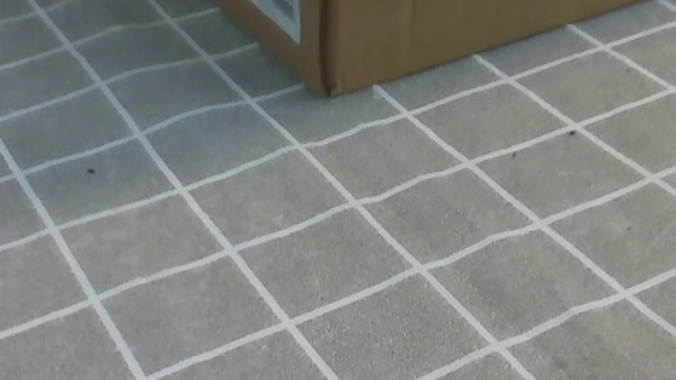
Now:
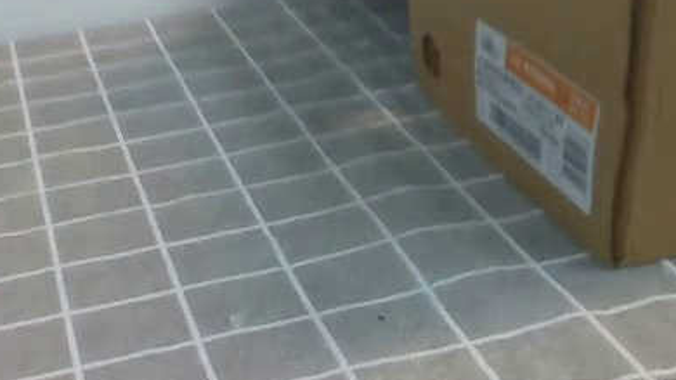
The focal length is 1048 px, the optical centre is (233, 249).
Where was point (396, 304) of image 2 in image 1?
[106, 155]
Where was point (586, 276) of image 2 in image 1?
[300, 109]
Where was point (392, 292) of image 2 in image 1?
[103, 142]
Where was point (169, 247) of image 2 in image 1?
out of view
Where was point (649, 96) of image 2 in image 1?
out of view
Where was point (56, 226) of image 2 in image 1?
out of view
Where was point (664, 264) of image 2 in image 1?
[374, 90]
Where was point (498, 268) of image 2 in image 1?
[213, 107]
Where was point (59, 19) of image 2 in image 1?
out of view
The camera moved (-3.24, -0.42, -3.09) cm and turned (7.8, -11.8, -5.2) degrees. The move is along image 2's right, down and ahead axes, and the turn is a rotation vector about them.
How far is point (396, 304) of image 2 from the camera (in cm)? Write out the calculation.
In image 1: (106, 155)
Lens distortion: small
Corrected for the turn = (106, 155) rotated by (-7.8, 11.8, 5.2) degrees = (325, 297)
Shift in x = 325 − 396 = -71 px
Pixels from centre = 325 − 233 = 92 px
Depth = (focal length × move right − pixels from centre × move ahead) / shift = (1048 × (-3.24) − 92 × (-3.09)) / (-71) = (-3395.52 − (-284.28)) / (-71) = -3111.24 / (-71) = 43.8 cm
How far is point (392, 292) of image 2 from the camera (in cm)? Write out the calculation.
In image 1: (103, 142)
Lens distortion: small
Corrected for the turn = (103, 142) rotated by (-7.8, 11.8, 5.2) degrees = (324, 284)
Shift in x = 324 − 392 = -68 px
Pixels from centre = 324 − 233 = 91 px
Depth = (focal length × move right − pixels from centre × move ahead) / shift = (1048 × (-3.24) − 91 × (-3.09)) / (-68) = (-3395.52 − (-281.19)) / (-68) = -3114.33 / (-68) = 45.8 cm
